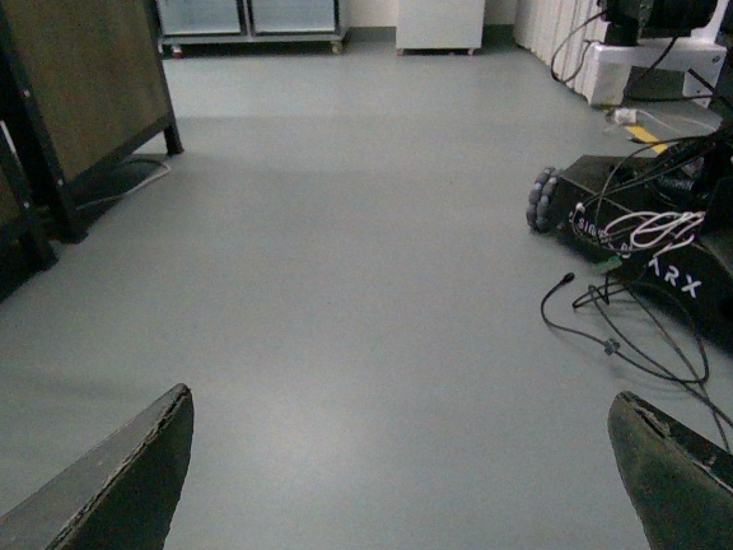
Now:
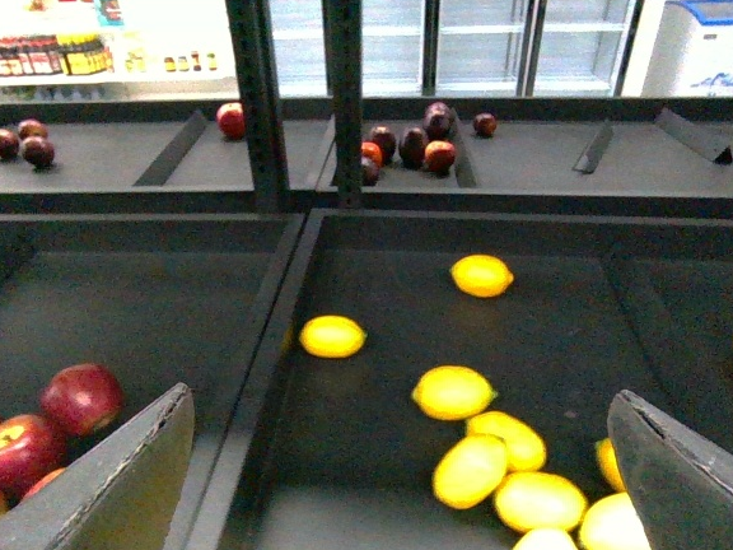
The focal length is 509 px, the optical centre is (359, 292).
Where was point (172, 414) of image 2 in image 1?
on the gripper
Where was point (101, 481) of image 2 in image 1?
on the gripper
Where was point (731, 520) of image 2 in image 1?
on the gripper
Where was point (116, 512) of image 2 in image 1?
on the gripper
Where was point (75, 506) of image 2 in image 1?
on the gripper
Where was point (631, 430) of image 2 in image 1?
on the gripper
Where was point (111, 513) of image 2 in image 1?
on the gripper
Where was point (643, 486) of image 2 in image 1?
on the gripper
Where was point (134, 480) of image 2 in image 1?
on the gripper
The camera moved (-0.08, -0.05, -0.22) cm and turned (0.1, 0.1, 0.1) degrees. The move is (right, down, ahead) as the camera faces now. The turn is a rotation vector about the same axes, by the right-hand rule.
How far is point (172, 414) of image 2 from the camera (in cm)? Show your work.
Match in image 1: it moves with the camera, so can't triangulate
Depth by eye ≈ 8.8 cm
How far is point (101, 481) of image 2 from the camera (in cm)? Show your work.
Match in image 1: it moves with the camera, so can't triangulate
Depth by eye ≈ 7.1 cm
